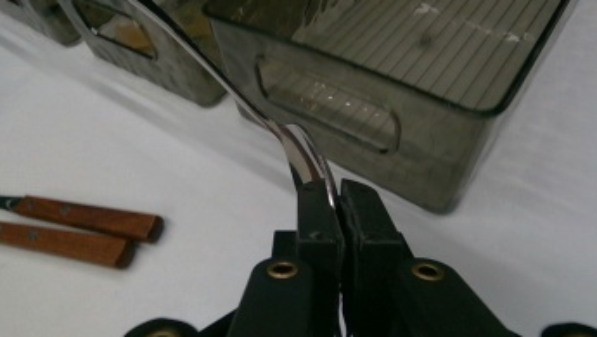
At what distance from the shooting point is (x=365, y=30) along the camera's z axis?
0.970 feet

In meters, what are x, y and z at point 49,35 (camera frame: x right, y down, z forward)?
(-0.234, -0.125, 0.352)

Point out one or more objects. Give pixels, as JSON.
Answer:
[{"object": "curved metal strip", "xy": [296, 151]}]

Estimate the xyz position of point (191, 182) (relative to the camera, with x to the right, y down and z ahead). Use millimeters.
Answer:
(-66, 9, 230)

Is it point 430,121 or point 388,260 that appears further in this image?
point 430,121

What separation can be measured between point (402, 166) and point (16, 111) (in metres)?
0.302

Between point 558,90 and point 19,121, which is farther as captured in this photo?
point 19,121

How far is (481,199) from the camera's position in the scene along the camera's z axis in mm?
197

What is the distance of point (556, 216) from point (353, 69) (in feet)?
0.416

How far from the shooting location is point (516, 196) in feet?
0.642

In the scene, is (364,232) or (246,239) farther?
(246,239)

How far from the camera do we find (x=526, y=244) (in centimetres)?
17.9

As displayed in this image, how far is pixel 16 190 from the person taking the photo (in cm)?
24.6

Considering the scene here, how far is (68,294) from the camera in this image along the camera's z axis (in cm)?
19.6

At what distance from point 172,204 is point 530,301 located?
18.9cm

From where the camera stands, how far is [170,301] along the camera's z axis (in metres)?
0.186

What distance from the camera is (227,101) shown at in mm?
269

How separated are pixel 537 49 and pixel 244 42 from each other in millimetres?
129
